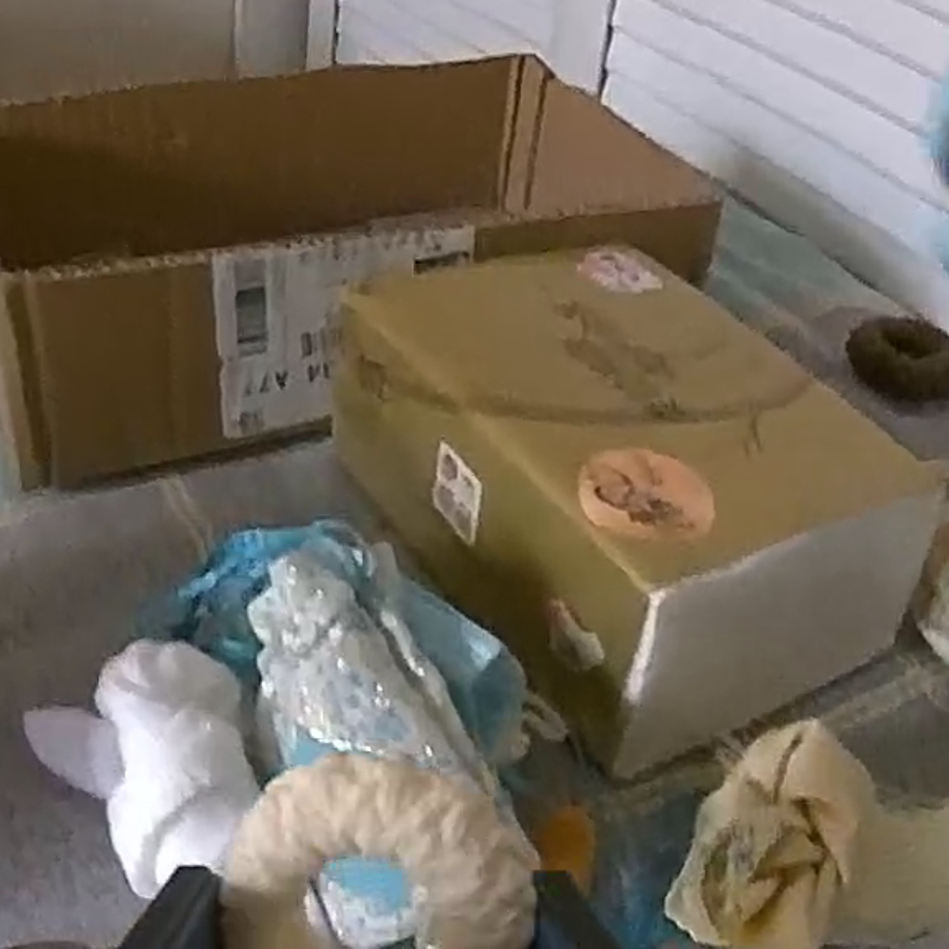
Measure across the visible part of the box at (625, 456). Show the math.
True span ≈ 14.0 cm
Opposite edges: (456, 270), (829, 679)
Apparent span = √((829 − 456)² + (679 − 270)²) = 554 px
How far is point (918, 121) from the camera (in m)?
0.43
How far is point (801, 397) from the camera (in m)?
0.28
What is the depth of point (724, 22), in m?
0.51
